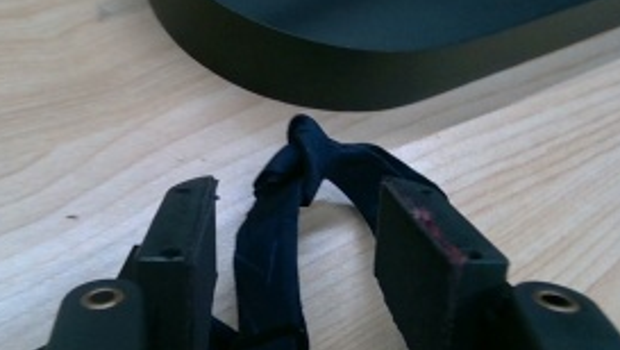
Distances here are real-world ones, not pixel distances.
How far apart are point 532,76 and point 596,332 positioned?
6.62 inches

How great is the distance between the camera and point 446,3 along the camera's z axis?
222 mm

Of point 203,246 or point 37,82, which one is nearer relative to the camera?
point 203,246

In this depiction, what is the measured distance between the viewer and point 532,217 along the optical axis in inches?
6.84

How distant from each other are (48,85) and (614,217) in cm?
19.9

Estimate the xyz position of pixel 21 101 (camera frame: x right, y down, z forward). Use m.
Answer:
(-0.095, -0.025, 0.153)

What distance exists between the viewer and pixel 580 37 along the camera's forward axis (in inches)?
8.87

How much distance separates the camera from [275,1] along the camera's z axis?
0.201 meters

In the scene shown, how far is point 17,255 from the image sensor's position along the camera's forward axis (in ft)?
0.416

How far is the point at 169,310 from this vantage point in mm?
72

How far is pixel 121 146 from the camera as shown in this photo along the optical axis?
0.501 feet

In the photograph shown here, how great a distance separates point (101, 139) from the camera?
0.499ft

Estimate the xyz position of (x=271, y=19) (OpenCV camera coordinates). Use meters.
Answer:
(-0.016, -0.061, 0.194)

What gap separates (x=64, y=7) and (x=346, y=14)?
110 mm

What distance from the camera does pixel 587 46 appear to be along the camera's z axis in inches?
9.07

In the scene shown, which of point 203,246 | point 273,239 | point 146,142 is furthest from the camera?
point 146,142

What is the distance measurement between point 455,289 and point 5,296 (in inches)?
4.42

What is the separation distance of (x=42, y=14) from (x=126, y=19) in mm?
31

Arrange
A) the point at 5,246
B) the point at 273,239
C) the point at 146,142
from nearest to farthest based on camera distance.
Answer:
the point at 273,239
the point at 5,246
the point at 146,142

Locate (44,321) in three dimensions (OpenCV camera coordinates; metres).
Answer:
(-0.069, 0.038, 0.120)

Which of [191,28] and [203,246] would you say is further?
[191,28]

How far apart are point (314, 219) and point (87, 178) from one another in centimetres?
7.1
